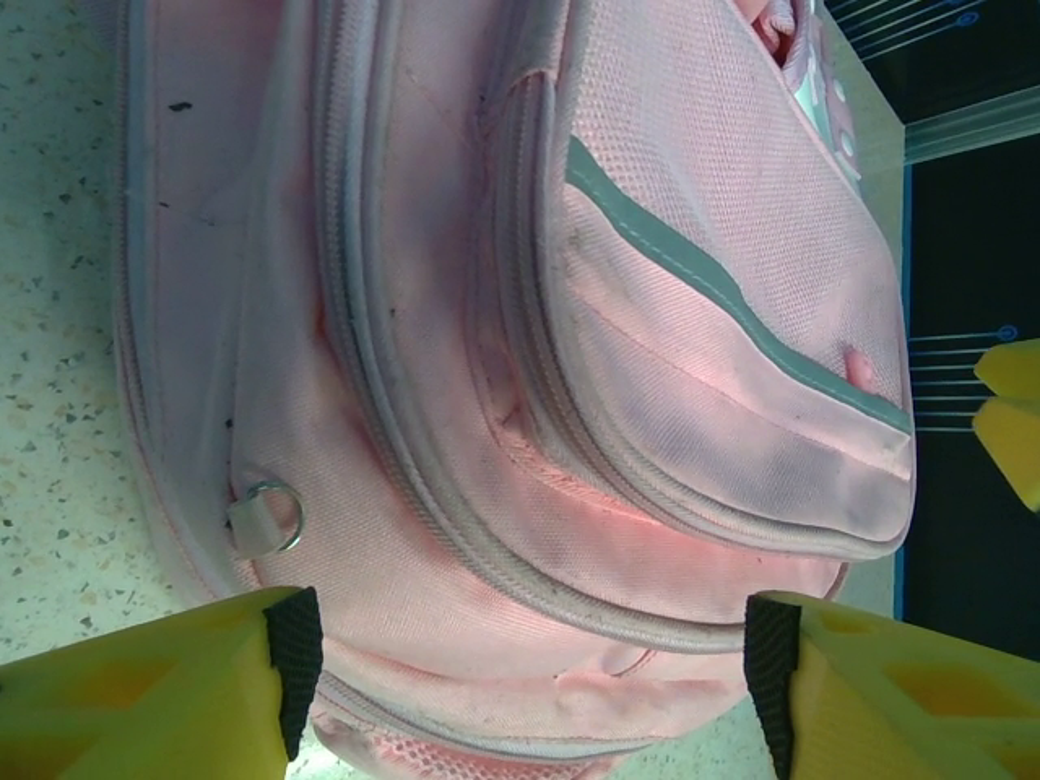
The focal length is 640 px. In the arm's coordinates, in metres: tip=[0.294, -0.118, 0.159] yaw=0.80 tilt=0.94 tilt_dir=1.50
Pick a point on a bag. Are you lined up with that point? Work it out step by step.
Bag: at (511, 340)
Spot straight below the gripper: (349, 569)
Offset right in the picture ≈ 0.017 m
Offset up in the picture ≈ 0.046 m
Picture right, in the arm's axes = (cos(yaw), sin(yaw)) = (cos(0.80), sin(0.80)) = (0.697, 0.717)
Picture up, in the arm's axes = (-sin(yaw), cos(yaw)) = (-0.717, 0.697)
Move = offset right × picture right + offset up × picture up = 0.017 × (0.697, 0.717) + 0.046 × (-0.717, 0.697) = (-0.021, 0.044) m
New position = tip + move = (0.294, -0.118) + (-0.021, 0.044) = (0.273, -0.074) m
Distance to move = √((-0.021)² + 0.044²) = 0.049 m
Lined up (within 0.02 m)? 0.049 ≥ 0.02, so no
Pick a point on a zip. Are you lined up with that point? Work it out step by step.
Zip: at (363, 28)
Spot straight below the gripper: (349, 569)
Offset right in the picture ≈ -0.012 m, after correcting for the viewing angle (in raw pixels, the point is right of the landing spot)
Offset up in the picture ≈ 0.101 m
Picture right, in the arm's axes = (cos(yaw), sin(yaw)) = (cos(0.80), sin(0.80)) = (0.697, 0.717)
Picture up, in the arm's axes = (-sin(yaw), cos(yaw)) = (-0.717, 0.697)
Move = offset right × picture right + offset up × picture up = -0.012 × (0.697, 0.717) + 0.101 × (-0.717, 0.697) = (-0.081, 0.062) m
New position = tip + move = (0.294, -0.118) + (-0.081, 0.062) = (0.213, -0.056) m
Distance to move = √((-0.081)² + 0.062²) = 0.102 m
Lined up (within 0.02 m)? 0.102 ≥ 0.02, so no
